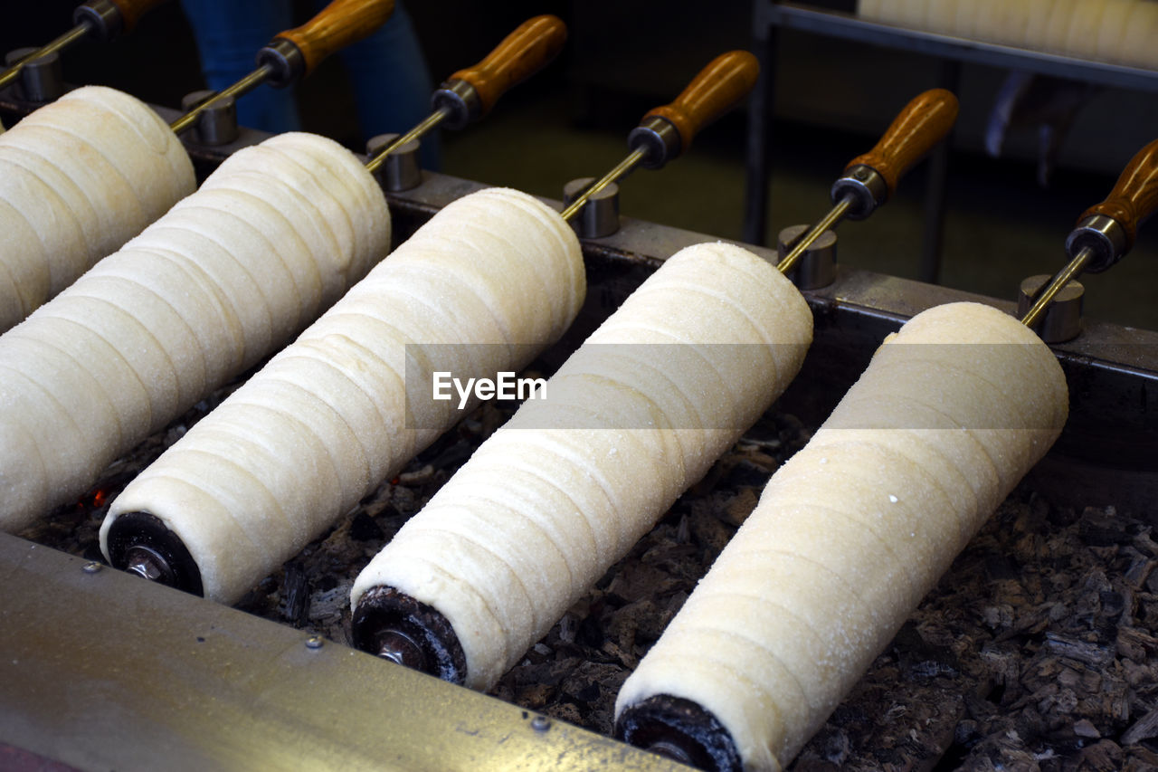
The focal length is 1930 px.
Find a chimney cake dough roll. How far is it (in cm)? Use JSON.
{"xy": [362, 386], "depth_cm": 85.7}
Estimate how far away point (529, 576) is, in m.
0.781
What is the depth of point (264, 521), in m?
0.820
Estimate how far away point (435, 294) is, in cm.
88.8
